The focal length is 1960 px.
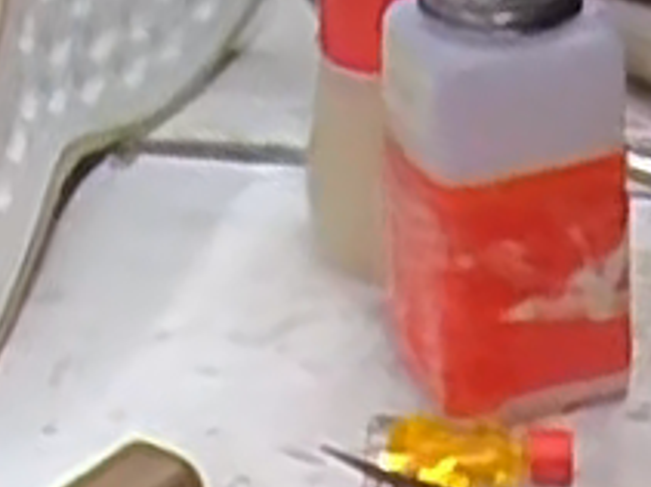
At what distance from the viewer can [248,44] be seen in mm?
710

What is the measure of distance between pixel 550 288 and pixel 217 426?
98 mm

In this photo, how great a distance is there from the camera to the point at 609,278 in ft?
1.63

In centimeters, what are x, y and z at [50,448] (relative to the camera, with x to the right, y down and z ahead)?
(-7.1, 5.3, 52.4)

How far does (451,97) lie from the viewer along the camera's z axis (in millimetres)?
471

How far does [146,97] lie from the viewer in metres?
0.66

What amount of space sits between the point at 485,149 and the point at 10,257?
0.16m

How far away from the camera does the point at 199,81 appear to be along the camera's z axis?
68.5cm

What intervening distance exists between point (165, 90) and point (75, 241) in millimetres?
90

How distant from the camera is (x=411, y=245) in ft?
1.62

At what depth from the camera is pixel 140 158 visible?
647 mm

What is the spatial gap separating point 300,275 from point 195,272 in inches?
1.27

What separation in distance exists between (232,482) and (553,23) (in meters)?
0.14

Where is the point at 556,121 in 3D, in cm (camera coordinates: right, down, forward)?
(5.5, -2.9, 46.8)

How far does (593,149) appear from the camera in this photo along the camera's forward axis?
0.47 metres

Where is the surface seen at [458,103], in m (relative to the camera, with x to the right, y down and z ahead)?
(0.032, -0.034, 0.472)

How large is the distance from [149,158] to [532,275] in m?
0.20

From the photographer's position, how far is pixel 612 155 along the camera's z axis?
1.560 feet
